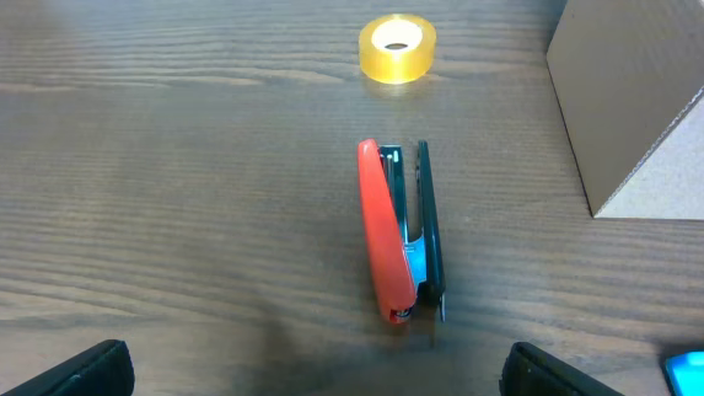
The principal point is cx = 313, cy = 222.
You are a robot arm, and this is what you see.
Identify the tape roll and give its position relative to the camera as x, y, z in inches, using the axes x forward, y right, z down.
(10.9, 2.4, -5.1)
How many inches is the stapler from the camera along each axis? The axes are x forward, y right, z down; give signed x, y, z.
(7.0, 1.6, 0.9)
